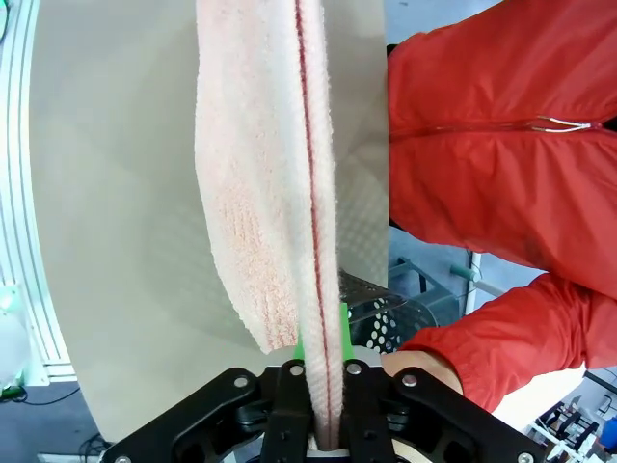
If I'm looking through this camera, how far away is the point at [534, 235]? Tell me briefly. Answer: Depth: 0.368m.
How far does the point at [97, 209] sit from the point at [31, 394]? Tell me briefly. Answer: Approximately 1.722m.
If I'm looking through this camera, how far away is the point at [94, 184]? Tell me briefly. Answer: Close to 0.444m.
